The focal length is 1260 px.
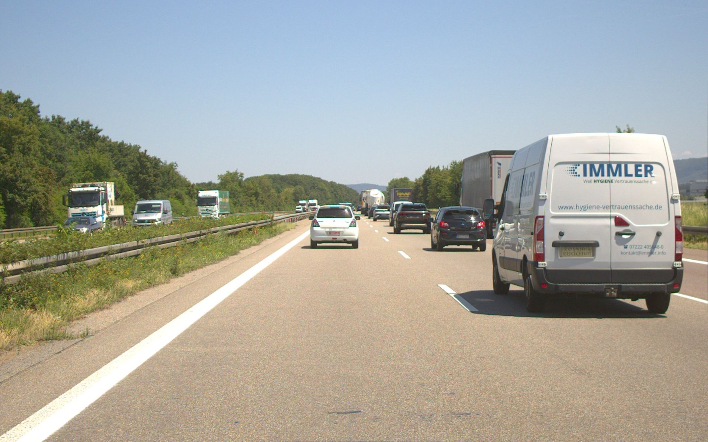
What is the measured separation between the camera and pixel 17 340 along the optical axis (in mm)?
13477

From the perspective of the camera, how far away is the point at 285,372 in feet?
36.8

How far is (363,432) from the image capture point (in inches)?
323

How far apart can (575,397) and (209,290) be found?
12191 millimetres

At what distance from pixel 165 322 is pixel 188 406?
20.8 feet

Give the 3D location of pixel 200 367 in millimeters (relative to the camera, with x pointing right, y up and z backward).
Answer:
(-1373, -1359, -11463)

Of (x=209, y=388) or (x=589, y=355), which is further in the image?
(x=589, y=355)

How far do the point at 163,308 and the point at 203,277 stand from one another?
23.7ft

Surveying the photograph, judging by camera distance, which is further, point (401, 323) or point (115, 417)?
point (401, 323)

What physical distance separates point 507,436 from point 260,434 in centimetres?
159

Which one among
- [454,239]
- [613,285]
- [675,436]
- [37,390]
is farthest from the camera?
[454,239]

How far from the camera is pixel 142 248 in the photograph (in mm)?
26573

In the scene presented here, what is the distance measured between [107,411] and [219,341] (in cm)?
448

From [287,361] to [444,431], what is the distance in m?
3.70

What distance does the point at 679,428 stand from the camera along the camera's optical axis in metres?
8.44

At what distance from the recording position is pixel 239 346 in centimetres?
1312

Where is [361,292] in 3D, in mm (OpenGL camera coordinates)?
(161, -1230, -20579)

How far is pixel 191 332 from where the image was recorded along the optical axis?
1452 centimetres

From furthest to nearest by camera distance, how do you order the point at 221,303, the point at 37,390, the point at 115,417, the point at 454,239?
1. the point at 454,239
2. the point at 221,303
3. the point at 37,390
4. the point at 115,417

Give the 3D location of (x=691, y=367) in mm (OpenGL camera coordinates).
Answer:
(3095, -1370, -11520)

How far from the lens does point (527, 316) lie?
16.6 m

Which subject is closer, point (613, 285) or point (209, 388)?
point (209, 388)

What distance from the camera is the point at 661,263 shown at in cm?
1564
